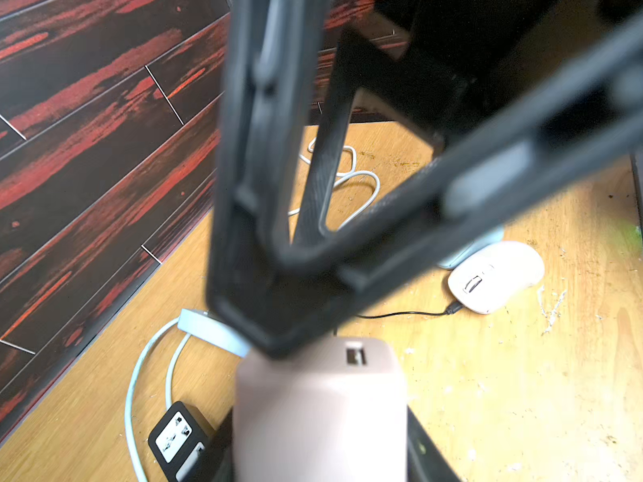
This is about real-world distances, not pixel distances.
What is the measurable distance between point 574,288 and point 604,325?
0.132ft

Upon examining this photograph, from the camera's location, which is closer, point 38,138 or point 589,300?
point 589,300

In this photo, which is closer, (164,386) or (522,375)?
(522,375)

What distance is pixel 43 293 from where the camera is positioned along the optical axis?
41.3 centimetres

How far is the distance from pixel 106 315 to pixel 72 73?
0.383 metres

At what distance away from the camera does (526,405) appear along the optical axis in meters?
0.247

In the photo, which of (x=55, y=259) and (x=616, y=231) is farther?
(x=55, y=259)

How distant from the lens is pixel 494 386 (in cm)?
26.2

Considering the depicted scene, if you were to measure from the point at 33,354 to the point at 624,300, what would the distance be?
30.55 inches

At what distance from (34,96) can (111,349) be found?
1.209 ft

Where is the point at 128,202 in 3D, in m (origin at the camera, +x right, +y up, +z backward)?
(-0.362, 0.068, -0.498)

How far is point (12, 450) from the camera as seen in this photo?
371 mm

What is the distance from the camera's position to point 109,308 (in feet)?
1.628

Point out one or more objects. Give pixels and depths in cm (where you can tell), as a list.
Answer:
- small matte pink charger block (320, 400): 5.8 cm
- thin black rubbery cable (399, 313)

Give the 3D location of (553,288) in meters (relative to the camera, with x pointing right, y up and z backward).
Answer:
(0.251, -0.049, -0.300)

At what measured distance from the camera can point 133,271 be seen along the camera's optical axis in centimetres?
52.2

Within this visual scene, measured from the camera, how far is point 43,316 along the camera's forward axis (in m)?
0.417

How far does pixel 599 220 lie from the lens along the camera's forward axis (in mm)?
332
